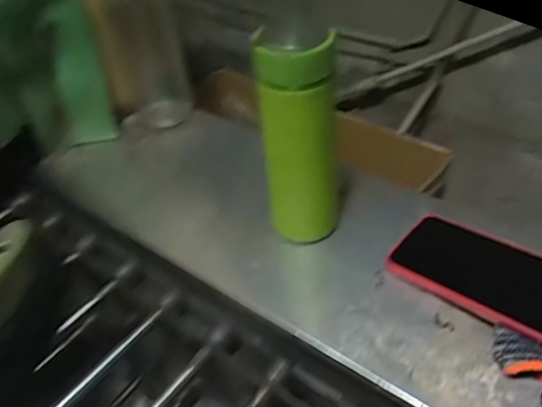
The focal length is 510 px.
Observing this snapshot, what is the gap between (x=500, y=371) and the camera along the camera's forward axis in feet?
1.21

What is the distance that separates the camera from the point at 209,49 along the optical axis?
123.4 centimetres

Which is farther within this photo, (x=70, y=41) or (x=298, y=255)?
(x=70, y=41)

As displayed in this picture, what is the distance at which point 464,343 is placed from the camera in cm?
39.3

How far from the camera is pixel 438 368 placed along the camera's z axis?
1.260 ft

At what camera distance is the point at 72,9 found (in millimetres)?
551

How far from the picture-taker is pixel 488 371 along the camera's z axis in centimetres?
37.5

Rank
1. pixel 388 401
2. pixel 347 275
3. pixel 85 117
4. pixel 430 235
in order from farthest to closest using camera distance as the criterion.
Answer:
pixel 85 117, pixel 430 235, pixel 347 275, pixel 388 401

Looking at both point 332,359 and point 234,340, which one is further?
point 234,340

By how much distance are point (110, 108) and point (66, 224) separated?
14.9 cm

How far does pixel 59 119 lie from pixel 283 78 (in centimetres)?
32.5

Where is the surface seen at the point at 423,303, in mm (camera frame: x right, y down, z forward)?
(127, 83, 425)

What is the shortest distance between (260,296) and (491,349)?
187 mm

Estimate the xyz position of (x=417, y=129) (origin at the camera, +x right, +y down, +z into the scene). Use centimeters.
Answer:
(44.7, -22.6, 156.3)

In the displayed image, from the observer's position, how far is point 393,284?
0.43m

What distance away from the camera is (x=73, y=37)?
1.863 ft

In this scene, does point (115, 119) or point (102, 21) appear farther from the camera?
point (115, 119)

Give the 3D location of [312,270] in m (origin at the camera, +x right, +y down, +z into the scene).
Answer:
(0.037, 0.060, 0.457)

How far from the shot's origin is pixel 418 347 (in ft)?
1.30

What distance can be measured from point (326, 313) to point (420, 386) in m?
0.09

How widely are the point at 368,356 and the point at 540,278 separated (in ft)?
0.81

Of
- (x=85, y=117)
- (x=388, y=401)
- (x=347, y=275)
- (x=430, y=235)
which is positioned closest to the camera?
(x=388, y=401)

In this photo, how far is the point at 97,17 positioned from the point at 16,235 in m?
0.26
